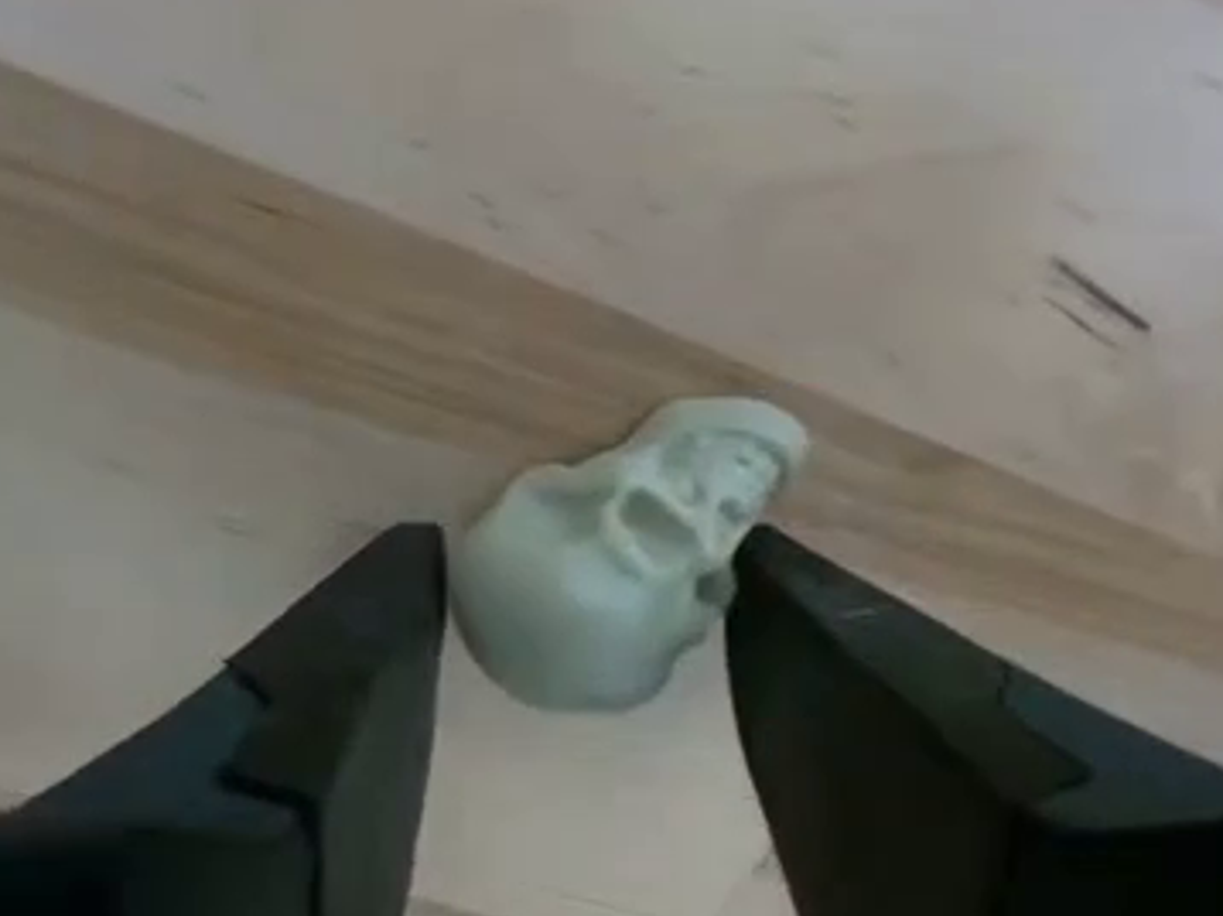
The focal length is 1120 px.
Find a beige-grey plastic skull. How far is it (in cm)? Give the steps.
Position in the image: (592, 562)
Endpoints: (502, 681), (737, 401)
Apparent size = sqrt((737 - 502)**2 + (681 - 401)**2) = 366 px
Real size ~ 3.3 cm
Distance from the camera = focal length * real size / apparent size = 1120 * 3.3 / 366 = 10.1 cm
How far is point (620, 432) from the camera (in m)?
0.103
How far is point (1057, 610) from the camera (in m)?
0.114
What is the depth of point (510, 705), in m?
0.114
